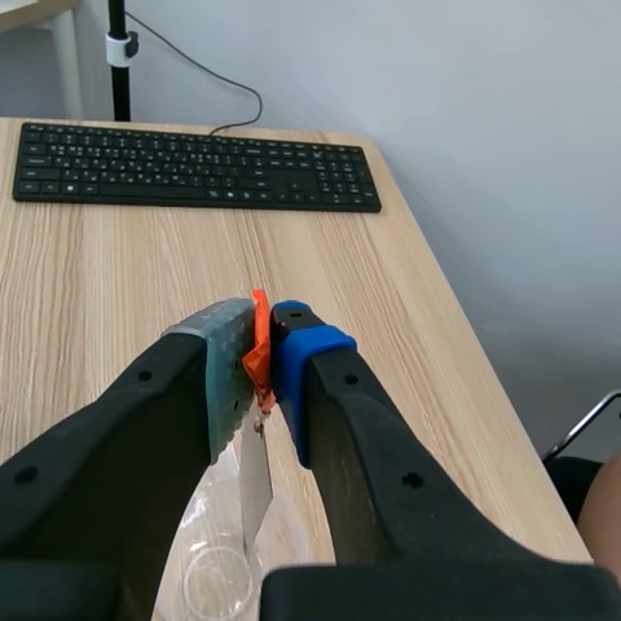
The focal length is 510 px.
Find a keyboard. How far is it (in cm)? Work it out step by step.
Pixel: (66, 162)
Edge pixels: (17, 161), (372, 180)
Apparent span = √((372 − 17)² + (180 − 161)²) = 356 px
Physical span ≈ 40.8 cm
Depth = focal length × physical span / apparent span = 510 × 40.8 / 356 = 58.4 cm
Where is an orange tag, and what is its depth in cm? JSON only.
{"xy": [256, 361], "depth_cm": 11.8}
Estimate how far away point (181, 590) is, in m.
0.346
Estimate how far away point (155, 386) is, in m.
0.084
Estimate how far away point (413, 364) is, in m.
0.512
